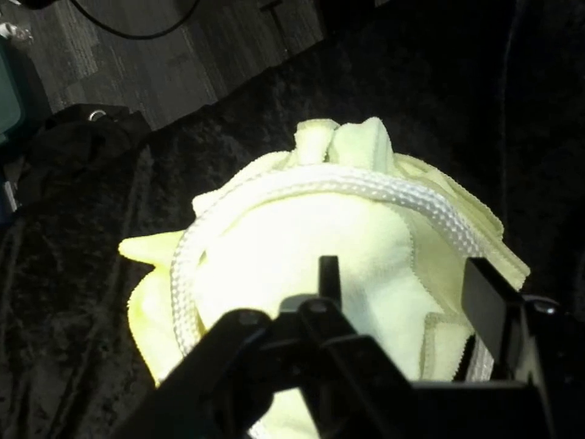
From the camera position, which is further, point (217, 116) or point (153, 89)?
point (153, 89)

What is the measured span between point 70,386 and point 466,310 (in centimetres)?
28.6

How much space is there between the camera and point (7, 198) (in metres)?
1.328

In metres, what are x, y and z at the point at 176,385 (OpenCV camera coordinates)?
(-0.024, 0.034, 0.094)

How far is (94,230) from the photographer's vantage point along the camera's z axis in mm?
343

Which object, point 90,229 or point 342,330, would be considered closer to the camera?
point 342,330

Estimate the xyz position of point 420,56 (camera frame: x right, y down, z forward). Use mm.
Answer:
(90, -114, 308)

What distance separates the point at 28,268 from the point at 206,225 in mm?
218

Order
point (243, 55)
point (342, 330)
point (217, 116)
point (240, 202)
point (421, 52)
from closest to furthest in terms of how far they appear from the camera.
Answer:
point (342, 330), point (240, 202), point (421, 52), point (217, 116), point (243, 55)

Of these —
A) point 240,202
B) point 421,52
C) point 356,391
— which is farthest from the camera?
point 421,52

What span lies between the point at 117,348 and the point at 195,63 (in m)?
1.189

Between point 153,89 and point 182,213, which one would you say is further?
point 153,89

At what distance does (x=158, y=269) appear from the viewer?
30.9 cm

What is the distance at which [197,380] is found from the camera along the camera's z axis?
0.312 ft

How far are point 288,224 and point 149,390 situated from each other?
7.59 inches

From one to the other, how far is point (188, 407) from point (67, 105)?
1555mm

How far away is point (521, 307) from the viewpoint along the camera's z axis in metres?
0.122

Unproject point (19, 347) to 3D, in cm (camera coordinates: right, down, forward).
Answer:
(-19.8, 9.3, 34.1)

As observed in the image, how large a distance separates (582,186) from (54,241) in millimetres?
373

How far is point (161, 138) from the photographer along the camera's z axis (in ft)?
1.128

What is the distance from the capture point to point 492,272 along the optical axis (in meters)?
0.146

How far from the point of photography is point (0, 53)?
129.2 cm

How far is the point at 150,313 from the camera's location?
30.7 cm
